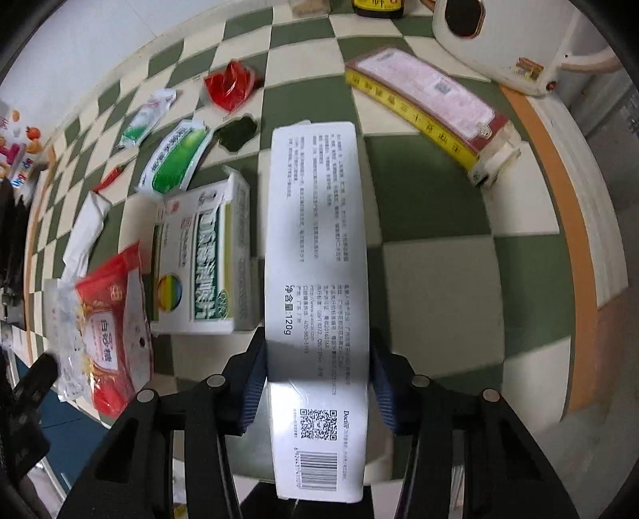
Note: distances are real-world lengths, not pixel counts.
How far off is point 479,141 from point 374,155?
7.4cm

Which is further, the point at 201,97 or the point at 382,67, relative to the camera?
the point at 201,97

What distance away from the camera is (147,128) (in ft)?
0.589

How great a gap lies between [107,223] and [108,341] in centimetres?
11.2

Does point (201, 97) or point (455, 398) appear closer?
point (455, 398)

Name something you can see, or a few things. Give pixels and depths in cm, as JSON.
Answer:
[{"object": "long white box", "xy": [316, 255], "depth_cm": 10.6}]

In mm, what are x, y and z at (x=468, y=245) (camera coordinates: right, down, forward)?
(91, -17, 128)

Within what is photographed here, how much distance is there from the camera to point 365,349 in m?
0.097

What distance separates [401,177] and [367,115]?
0.055 metres

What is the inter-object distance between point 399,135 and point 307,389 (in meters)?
0.163

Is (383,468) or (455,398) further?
(383,468)

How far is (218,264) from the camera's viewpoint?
5.40 inches

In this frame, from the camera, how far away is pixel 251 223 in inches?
6.10

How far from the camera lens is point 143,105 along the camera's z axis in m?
0.191

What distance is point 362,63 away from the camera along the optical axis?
140mm

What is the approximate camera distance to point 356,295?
0.101 m

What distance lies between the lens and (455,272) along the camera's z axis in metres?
0.128

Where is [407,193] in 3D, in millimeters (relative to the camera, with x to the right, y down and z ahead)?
(55, -49, 138)
